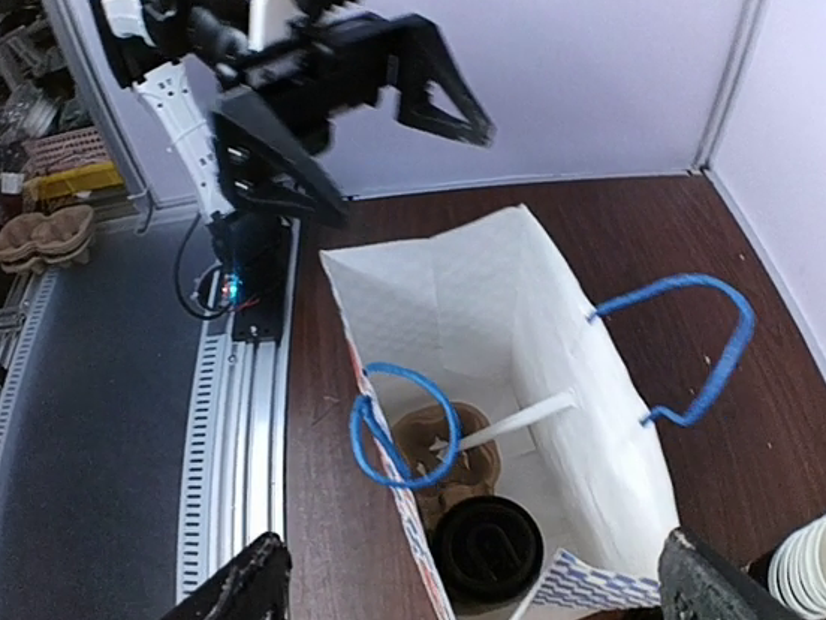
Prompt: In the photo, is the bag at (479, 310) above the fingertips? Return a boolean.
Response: true

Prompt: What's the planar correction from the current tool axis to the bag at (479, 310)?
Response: 0.7 centimeters to the right, then 10.3 centimeters down

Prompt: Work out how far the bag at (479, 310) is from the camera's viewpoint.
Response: about 43.9 centimeters

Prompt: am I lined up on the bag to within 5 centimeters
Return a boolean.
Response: false

